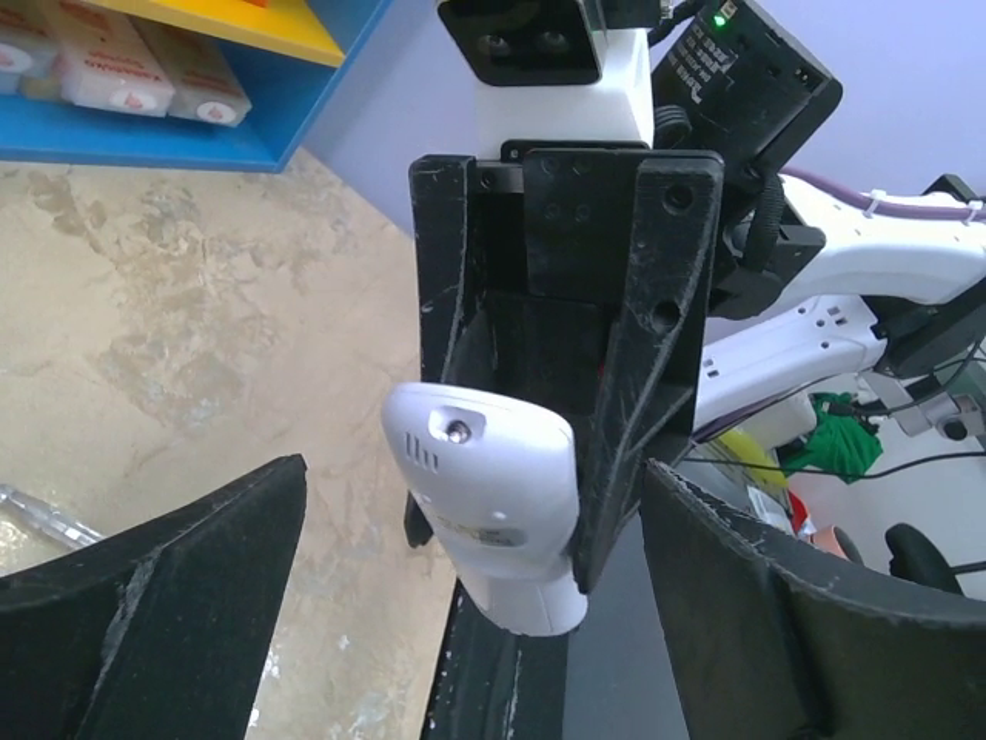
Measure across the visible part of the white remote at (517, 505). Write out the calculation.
Physical size ≈ 4.0 cm
Opposite edges: (423, 513), (579, 501)
Apparent size = √((579 - 423)² + (513 - 501)²) = 156 px
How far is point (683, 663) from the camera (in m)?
0.113
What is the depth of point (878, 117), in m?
0.603
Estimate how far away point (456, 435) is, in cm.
13.5
